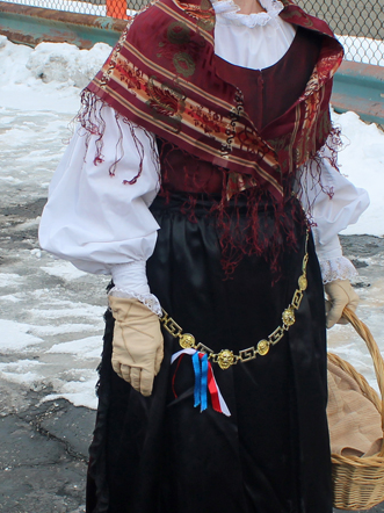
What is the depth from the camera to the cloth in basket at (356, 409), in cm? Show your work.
Opposite edges: (332, 354), (340, 454)
Real size across the view ≈ 26.2 cm
Apparent size = √((340 - 332)² + (454 - 354)²) = 100 px
Focal length ≈ 920 px
Depth = focal length · real size / apparent size = 920 · 26.2 / 100 = 241.0 cm
